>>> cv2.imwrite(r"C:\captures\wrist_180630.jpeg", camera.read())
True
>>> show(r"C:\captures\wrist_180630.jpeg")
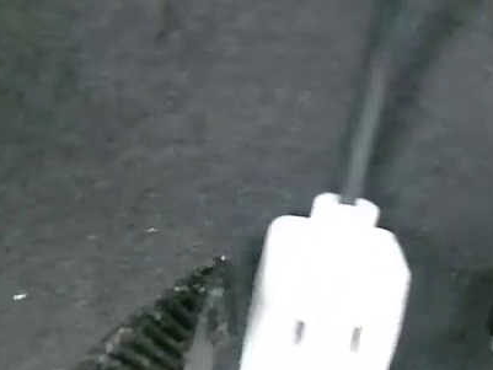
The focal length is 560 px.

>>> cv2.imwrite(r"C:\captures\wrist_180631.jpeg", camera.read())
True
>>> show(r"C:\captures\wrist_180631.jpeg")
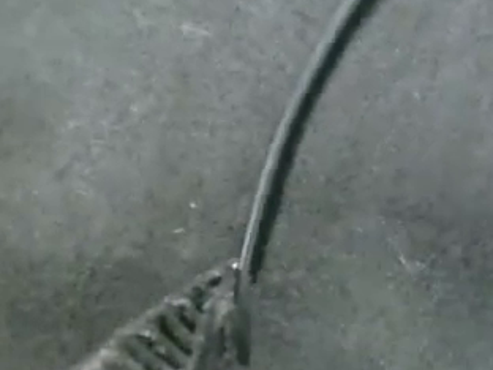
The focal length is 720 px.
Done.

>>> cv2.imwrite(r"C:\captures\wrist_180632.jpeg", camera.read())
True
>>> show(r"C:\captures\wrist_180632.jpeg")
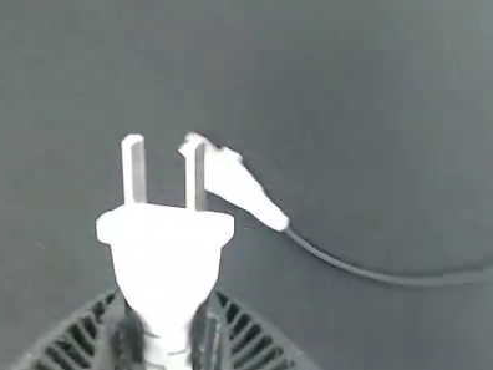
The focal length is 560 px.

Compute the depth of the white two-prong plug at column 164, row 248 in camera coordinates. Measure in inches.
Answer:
4.3 inches.
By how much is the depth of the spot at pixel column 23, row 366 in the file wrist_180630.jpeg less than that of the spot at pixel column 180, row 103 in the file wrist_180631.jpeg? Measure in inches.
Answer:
1.2 inches.
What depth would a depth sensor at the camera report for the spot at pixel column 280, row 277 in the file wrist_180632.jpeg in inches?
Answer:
10.1 inches.
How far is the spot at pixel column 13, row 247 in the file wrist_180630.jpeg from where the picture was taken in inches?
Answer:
5.0 inches.
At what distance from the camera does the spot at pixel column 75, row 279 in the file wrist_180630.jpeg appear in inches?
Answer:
5.0 inches.
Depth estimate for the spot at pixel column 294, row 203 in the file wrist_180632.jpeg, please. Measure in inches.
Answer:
10.2 inches.
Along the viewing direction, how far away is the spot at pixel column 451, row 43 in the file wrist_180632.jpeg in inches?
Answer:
11.6 inches.
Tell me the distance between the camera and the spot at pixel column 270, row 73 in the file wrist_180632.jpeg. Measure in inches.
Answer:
10.7 inches.
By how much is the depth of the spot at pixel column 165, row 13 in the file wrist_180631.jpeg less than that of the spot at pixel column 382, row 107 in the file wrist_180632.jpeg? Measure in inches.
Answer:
4.4 inches.
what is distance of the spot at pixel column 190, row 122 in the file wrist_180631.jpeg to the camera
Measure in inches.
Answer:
6.7 inches.
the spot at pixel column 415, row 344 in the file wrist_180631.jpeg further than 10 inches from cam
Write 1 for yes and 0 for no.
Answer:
0
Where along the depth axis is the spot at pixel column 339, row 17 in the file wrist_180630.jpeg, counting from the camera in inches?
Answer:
4.1 inches.
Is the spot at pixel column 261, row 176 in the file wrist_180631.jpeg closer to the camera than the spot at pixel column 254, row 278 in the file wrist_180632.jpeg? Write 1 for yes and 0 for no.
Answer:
1
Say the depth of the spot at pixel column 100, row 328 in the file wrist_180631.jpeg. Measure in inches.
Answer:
7.0 inches.
